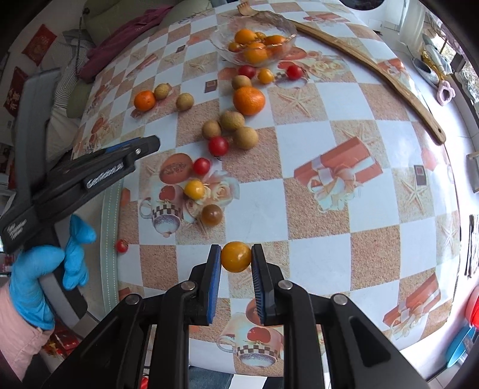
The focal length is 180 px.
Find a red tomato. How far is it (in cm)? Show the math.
Location: (218, 146)
Endpoints: (208, 148), (228, 143)
Apparent size = √((228 − 208)² + (148 − 143)²) = 21 px
Physical size ≈ 2.2 cm
Distance from the camera = focal length × physical size ÷ apparent size = 180 × 2.2 ÷ 21 = 18.9 cm
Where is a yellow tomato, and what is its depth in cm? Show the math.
Location: (235, 253)
Endpoints: (236, 241), (236, 272)
Apparent size = 272 − 241 = 31 px
Physical size ≈ 2.0 cm
Distance from the camera = focal length × physical size ÷ apparent size = 180 × 2.0 ÷ 31 = 11.6 cm
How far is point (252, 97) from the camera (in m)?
0.177
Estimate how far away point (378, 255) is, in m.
0.144
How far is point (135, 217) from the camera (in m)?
0.237
